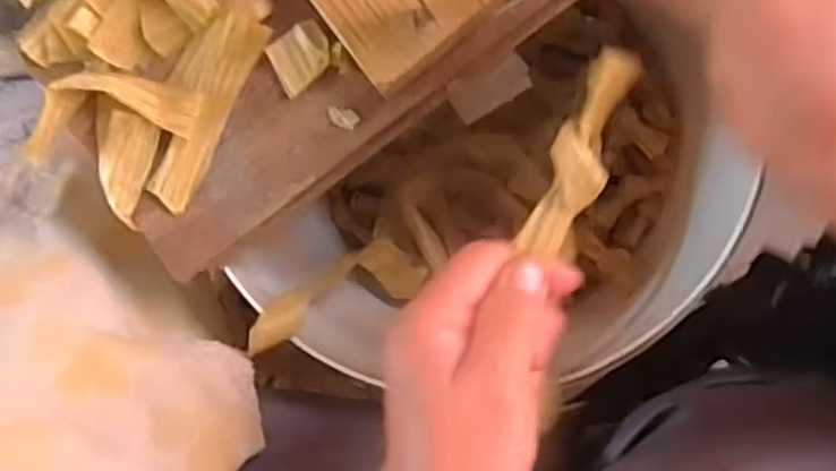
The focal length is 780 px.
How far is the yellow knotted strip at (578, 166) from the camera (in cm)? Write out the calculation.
Edges: (625, 49), (541, 259)
Real size ≈ 8.3 cm
Size in the image = √((625 - 541)² + (259 - 49)²) = 226 px
Distance from the camera = focal length · real size / size in the image = 780 · 8.3 / 226 = 28.6 cm
